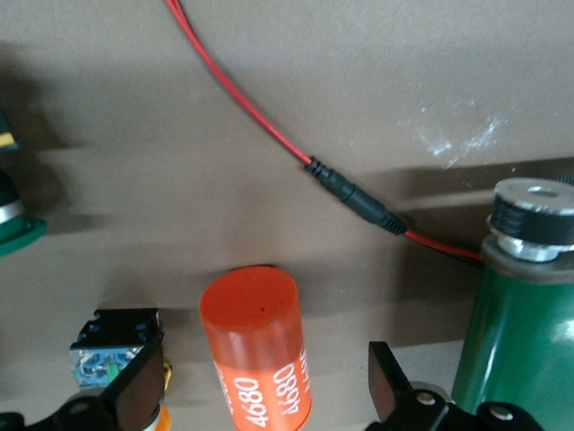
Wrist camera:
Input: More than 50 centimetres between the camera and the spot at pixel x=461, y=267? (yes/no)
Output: No.
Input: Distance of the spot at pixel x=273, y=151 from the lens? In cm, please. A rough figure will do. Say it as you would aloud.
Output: Sixteen centimetres.
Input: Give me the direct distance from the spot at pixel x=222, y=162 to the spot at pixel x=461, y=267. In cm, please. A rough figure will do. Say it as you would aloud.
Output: Fourteen centimetres.
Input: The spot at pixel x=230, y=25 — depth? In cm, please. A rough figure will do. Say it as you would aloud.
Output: Thirteen centimetres.
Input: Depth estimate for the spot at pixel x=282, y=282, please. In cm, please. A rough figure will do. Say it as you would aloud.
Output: Seventeen centimetres.
